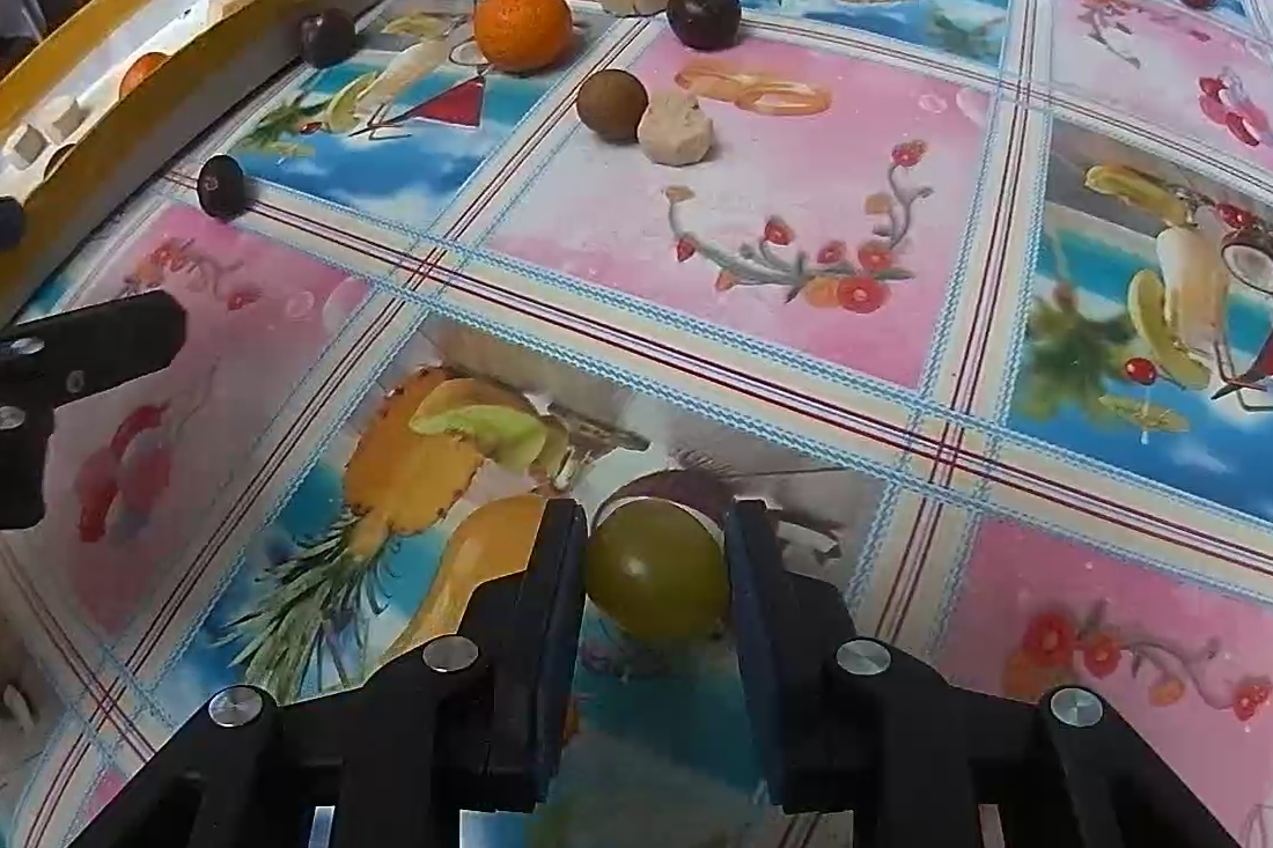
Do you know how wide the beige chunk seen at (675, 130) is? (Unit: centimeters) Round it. 2 centimeters
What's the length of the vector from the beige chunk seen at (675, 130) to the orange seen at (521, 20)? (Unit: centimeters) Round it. 8 centimeters
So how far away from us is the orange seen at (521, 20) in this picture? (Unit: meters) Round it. 0.22 meters
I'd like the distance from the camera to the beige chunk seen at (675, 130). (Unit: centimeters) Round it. 20 centimeters
